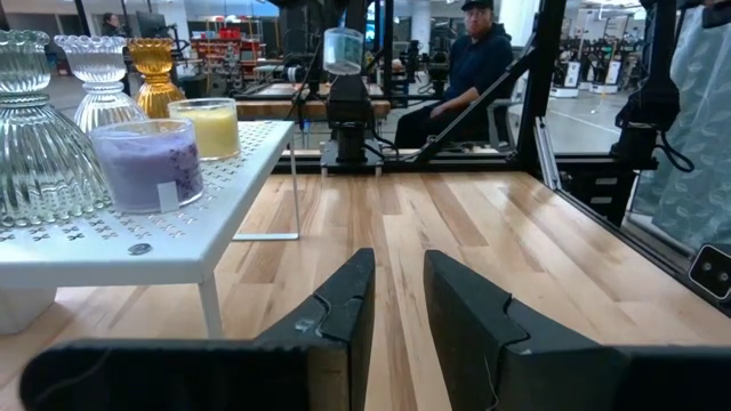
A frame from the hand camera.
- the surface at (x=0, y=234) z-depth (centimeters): 17.8
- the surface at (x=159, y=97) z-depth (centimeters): 32.4
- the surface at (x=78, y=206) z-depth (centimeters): 20.0
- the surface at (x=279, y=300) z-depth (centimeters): 38.1
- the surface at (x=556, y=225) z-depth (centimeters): 55.1
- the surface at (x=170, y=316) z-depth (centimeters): 35.5
